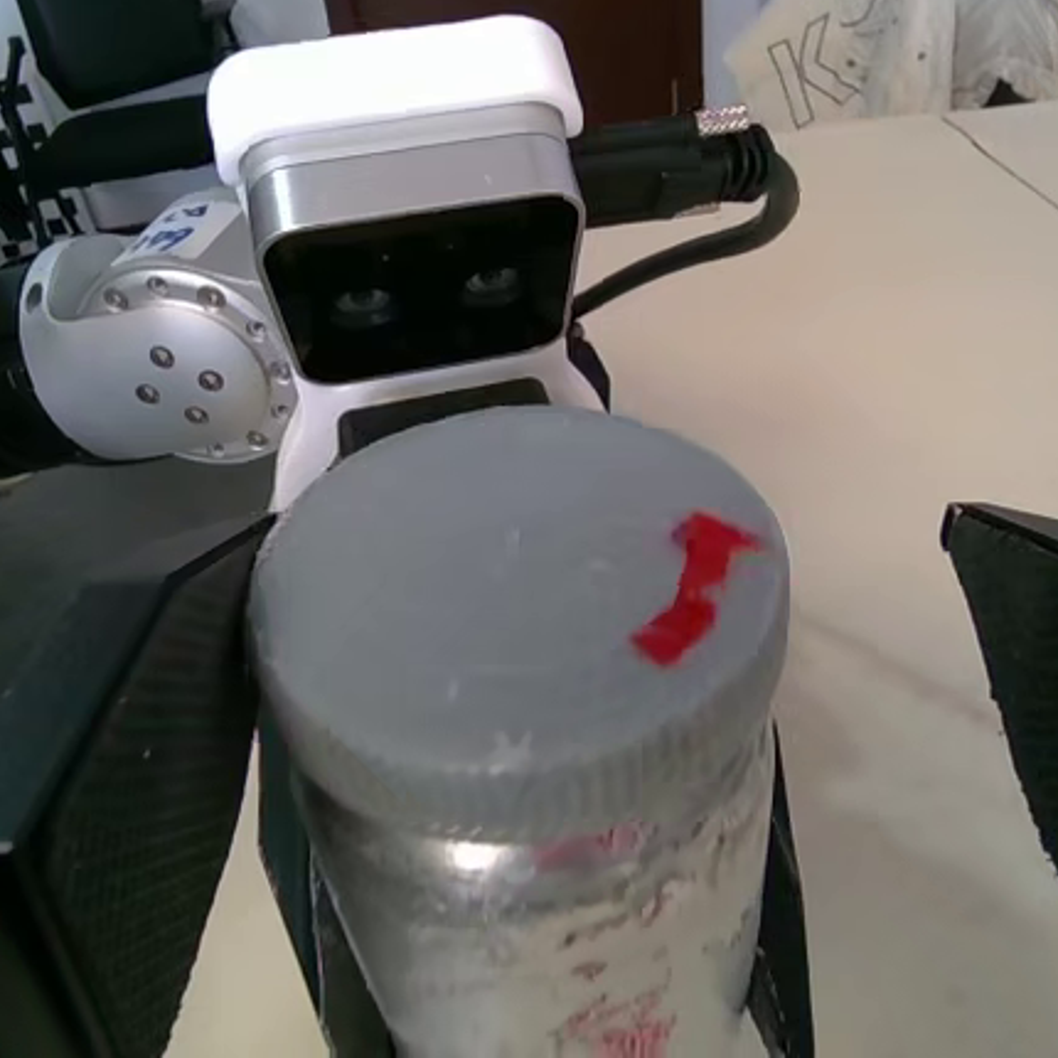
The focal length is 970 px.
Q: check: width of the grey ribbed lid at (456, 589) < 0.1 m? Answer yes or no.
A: Yes.
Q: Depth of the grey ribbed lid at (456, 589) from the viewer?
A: 0.077 m.
